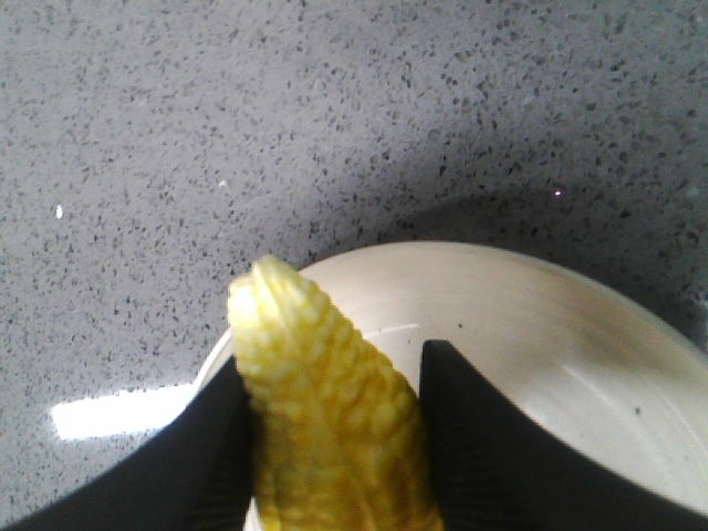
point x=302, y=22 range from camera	202 millimeters
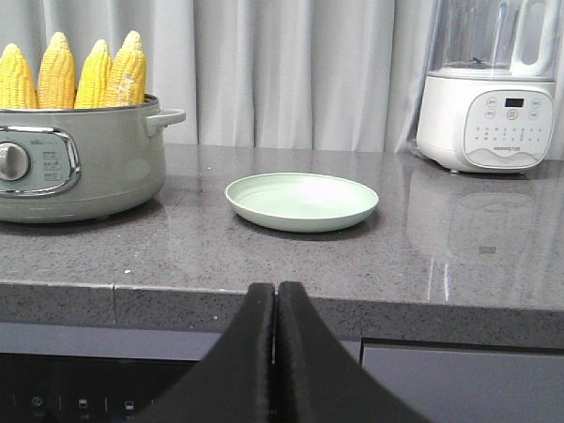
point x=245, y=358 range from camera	81 millimeters
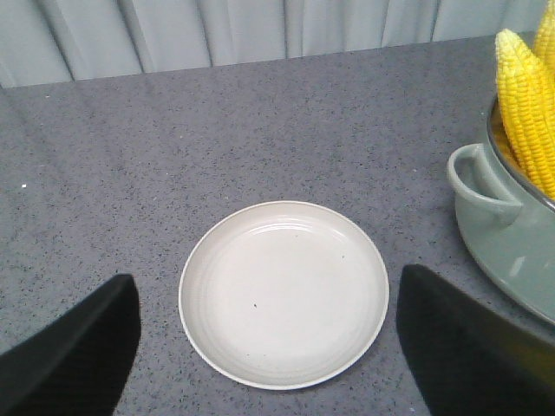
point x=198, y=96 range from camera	671 millimeters
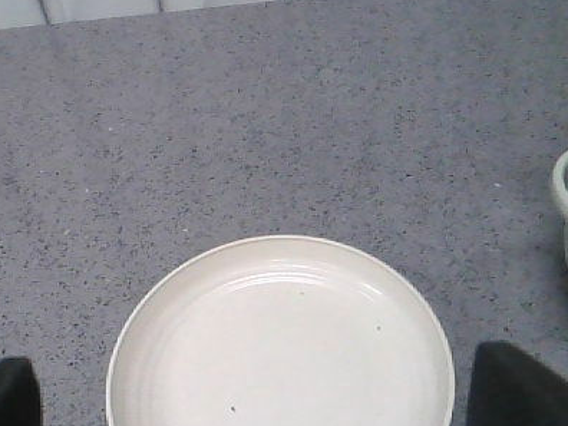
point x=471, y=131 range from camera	566 millimeters
